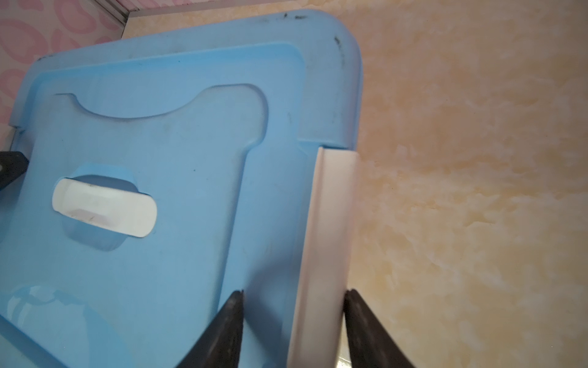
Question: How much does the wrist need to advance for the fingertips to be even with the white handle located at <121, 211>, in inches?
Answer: 2

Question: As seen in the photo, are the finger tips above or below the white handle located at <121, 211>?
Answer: Below

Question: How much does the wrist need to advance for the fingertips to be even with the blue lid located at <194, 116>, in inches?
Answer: 3

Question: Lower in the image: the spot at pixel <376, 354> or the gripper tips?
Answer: The spot at pixel <376, 354>

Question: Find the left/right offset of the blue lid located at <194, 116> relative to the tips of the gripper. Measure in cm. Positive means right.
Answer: -6

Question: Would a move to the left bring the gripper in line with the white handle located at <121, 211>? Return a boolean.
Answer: True

